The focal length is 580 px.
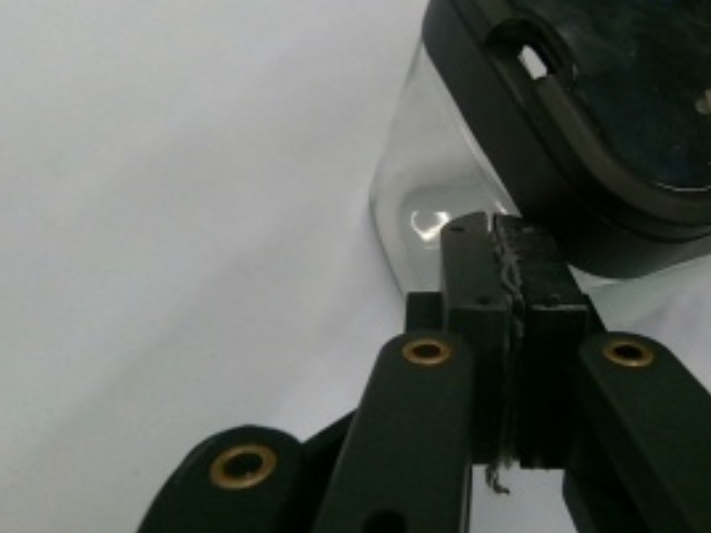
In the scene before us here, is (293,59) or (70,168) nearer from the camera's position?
(70,168)

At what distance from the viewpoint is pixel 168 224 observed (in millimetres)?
162

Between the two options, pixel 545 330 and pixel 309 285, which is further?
pixel 309 285

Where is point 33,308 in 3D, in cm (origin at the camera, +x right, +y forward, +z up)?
(-7.5, 14.6, -1.0)

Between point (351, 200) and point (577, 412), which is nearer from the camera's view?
point (577, 412)

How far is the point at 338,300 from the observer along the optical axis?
0.522 feet

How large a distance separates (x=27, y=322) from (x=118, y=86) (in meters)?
0.08

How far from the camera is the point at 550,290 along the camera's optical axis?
79 millimetres

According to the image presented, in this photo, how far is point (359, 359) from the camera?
0.499 ft

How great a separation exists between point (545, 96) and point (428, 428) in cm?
6.8

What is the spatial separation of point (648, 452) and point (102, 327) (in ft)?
0.42

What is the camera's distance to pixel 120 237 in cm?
15.8

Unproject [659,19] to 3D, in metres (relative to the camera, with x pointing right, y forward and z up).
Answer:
(0.060, 0.107, 0.049)

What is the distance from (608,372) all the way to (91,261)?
13.0 cm

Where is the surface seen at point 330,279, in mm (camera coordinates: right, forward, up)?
(-6, 162, -4)

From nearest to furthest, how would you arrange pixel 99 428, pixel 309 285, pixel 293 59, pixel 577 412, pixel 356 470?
pixel 356 470 < pixel 577 412 < pixel 99 428 < pixel 309 285 < pixel 293 59

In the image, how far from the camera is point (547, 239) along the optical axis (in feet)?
0.30

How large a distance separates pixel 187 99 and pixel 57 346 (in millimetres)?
82

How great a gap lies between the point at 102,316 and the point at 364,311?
0.06 m

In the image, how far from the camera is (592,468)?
7.2 centimetres

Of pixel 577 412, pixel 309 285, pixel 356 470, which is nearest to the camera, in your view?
pixel 356 470

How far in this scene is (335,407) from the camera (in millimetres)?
145

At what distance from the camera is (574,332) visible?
76 millimetres
